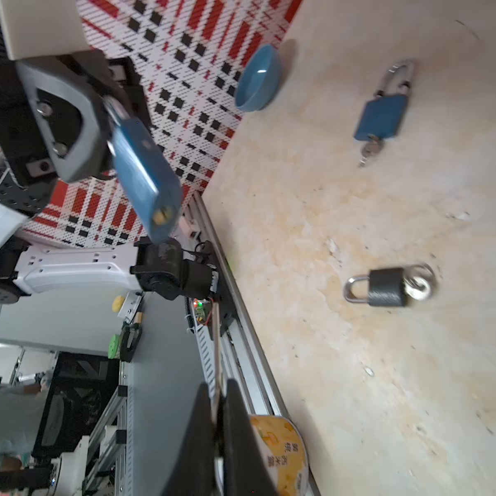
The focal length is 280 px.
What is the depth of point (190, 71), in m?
0.616
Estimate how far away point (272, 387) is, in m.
0.338
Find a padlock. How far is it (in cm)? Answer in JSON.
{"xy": [385, 109], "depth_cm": 29.1}
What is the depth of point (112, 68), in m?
0.200
